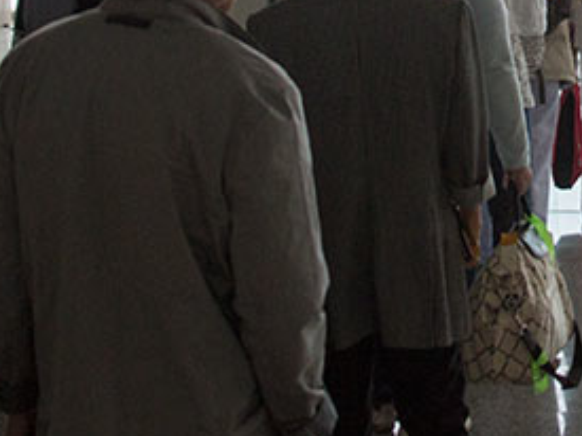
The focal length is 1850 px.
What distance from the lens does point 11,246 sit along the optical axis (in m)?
2.73

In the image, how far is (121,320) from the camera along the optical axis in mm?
2592

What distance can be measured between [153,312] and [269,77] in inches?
14.3

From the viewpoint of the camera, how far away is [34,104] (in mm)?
2618

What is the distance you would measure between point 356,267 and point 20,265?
0.98 meters

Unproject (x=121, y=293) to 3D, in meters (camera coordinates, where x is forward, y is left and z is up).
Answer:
(2.59, 0.24, -0.10)

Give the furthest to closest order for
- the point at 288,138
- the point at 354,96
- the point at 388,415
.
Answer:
the point at 388,415 → the point at 354,96 → the point at 288,138

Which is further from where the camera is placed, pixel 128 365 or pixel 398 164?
pixel 398 164

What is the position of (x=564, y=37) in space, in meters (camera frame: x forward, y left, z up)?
(6.73, -1.00, 0.66)

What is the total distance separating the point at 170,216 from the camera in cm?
255

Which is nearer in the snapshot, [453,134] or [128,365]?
[128,365]

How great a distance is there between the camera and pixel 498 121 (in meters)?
4.34

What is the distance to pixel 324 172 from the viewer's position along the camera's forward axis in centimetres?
355

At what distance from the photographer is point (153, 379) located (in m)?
2.60

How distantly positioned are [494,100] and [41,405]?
189cm

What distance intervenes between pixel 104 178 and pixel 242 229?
20 cm

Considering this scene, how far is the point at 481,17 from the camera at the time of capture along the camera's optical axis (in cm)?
463

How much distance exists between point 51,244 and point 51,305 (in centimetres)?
9

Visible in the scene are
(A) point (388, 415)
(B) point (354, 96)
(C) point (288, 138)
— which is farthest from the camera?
(A) point (388, 415)

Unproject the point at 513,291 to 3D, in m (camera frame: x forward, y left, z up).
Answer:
(4.40, -0.53, -0.17)

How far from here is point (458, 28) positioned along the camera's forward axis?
11.6 ft

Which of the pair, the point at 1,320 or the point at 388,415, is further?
the point at 388,415

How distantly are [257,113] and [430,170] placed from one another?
107cm
